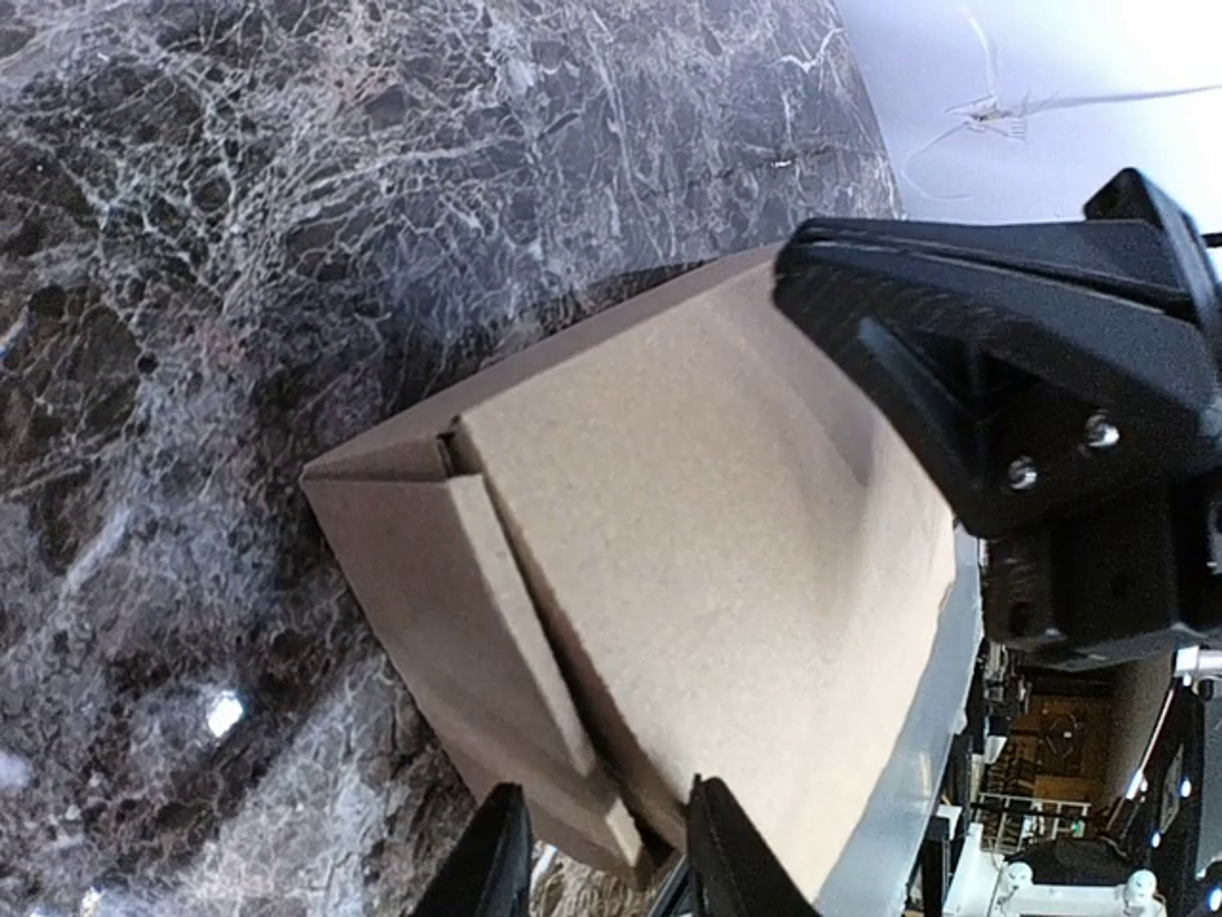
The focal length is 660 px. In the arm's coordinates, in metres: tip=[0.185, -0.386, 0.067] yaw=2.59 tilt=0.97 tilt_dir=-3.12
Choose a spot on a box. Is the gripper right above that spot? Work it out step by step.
Box: pixel (646, 558)
Spot straight below the gripper: (583, 798)
Offset right in the picture ≈ 0.007 m
Offset up in the picture ≈ 0.040 m
Picture right, in the arm's axes = (cos(yaw), sin(yaw)) = (cos(2.59), sin(2.59)) = (-0.852, 0.524)
Picture up, in the arm's axes = (-sin(yaw), cos(yaw)) = (-0.524, -0.852)
Move = offset right × picture right + offset up × picture up = 0.007 × (-0.852, 0.524) + 0.040 × (-0.524, -0.852) = (-0.027, -0.030) m
Goal = tip + move = (0.185, -0.386) + (-0.027, -0.030) = (0.158, -0.416) m
Length of the move = √((-0.027)² + (-0.030)²) = 0.040 m
Lined up (within 0.02 m)? 0.040 ≥ 0.02, so no
